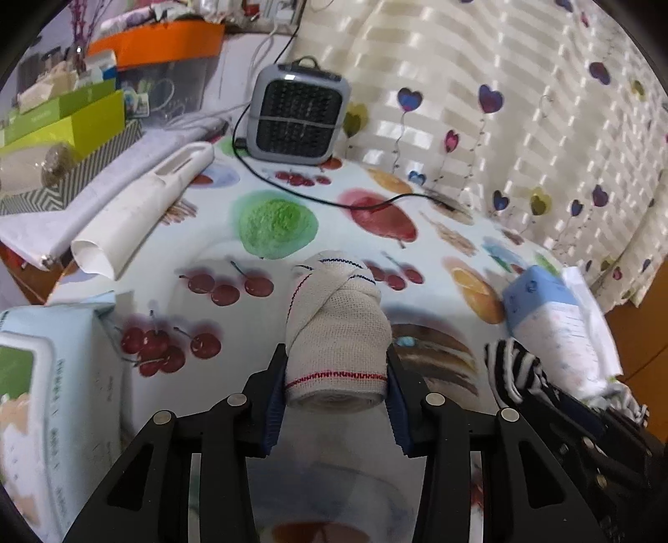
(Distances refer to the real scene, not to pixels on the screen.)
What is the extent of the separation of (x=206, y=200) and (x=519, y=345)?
28.0cm

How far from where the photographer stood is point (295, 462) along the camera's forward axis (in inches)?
4.38

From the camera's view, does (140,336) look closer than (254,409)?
No

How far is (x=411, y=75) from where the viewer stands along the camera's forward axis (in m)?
0.318

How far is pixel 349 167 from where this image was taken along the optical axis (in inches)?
13.96

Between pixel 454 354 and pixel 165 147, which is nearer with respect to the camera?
pixel 454 354

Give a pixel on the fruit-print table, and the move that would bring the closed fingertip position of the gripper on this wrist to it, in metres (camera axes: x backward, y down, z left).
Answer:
(276, 222), offset (-0.098, -0.092, 0.052)

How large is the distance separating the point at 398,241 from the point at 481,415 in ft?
0.697

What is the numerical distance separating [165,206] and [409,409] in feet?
0.785

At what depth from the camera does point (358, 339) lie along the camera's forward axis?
9.7cm

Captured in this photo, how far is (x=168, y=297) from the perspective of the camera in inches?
5.89

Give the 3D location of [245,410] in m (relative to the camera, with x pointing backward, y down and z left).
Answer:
(-0.073, 0.041, 0.028)

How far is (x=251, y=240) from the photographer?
0.205 meters

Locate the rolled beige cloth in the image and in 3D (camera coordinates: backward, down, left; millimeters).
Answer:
(336, 334), at (-97, 19, -1)

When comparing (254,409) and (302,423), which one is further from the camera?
(302,423)

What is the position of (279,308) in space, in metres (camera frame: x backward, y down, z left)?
(-0.170, 0.017, 0.036)

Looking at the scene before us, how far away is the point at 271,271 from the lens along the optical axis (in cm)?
18.9

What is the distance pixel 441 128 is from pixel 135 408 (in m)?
0.560

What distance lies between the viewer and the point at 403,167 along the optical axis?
1.471 feet
